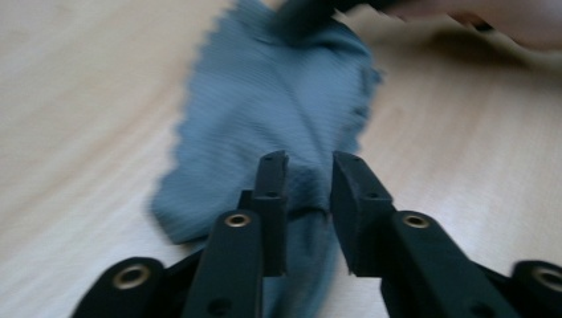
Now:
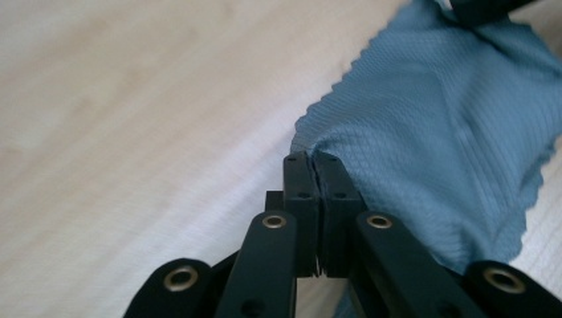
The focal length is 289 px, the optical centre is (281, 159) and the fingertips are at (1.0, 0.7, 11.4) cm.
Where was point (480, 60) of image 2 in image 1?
[310, 57]
